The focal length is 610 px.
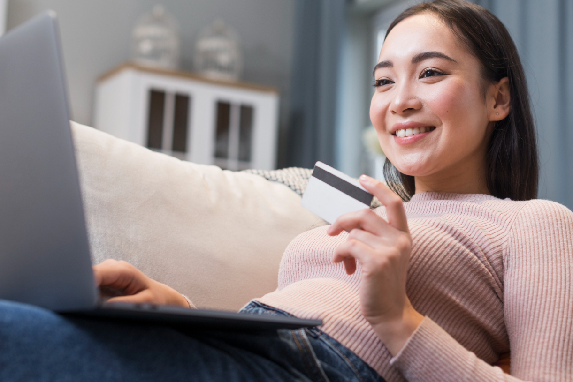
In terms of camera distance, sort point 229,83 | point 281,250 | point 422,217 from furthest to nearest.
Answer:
point 229,83 → point 281,250 → point 422,217

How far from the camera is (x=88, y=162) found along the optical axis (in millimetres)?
1039

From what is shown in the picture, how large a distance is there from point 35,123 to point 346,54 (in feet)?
10.3

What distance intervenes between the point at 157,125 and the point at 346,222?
8.78 feet

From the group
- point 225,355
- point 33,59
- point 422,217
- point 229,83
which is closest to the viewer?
point 33,59

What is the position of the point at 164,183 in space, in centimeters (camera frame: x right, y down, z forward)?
(-23, -1, 113)

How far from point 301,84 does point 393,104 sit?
2.81 meters

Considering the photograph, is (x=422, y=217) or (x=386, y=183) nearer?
(x=422, y=217)

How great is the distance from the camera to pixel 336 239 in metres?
0.97

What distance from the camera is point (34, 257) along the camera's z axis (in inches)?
22.3

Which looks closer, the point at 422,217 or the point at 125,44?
the point at 422,217

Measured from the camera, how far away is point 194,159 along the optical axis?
3345 mm

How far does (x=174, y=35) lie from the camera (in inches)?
137

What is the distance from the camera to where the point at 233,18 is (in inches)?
154

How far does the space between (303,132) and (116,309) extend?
3.26m

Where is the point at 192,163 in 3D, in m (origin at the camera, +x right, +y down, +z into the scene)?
(-0.20, -0.06, 1.29)

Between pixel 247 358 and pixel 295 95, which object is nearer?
pixel 247 358

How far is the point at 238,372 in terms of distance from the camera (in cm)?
62

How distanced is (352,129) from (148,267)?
2717mm

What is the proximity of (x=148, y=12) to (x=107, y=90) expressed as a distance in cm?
62

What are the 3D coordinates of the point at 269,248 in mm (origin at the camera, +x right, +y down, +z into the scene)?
(-34, 112, 1185)

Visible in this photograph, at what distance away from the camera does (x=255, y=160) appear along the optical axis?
352 centimetres

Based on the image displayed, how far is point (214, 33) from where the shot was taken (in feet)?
11.7
